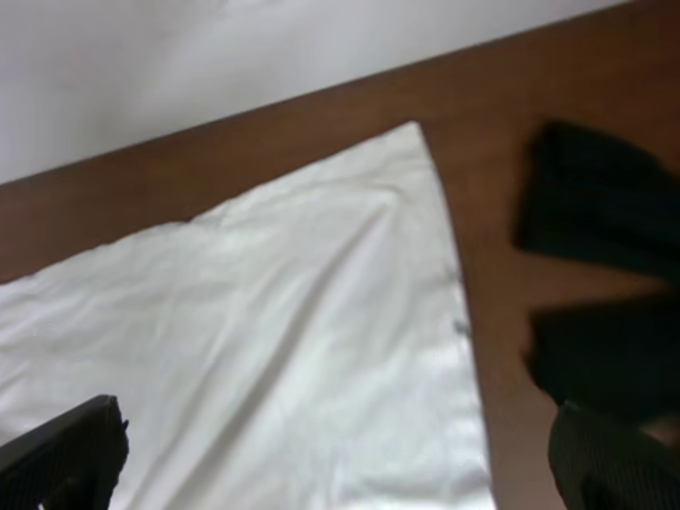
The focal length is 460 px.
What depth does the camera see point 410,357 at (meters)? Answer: 0.348 metres.
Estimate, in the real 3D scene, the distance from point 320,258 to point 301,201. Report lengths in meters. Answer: 0.051 metres.
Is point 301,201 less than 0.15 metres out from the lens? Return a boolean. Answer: False
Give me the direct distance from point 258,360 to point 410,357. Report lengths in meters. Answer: 0.121 metres.
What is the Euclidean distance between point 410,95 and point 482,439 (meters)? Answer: 0.275 metres.
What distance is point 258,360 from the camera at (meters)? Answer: 0.370 metres.
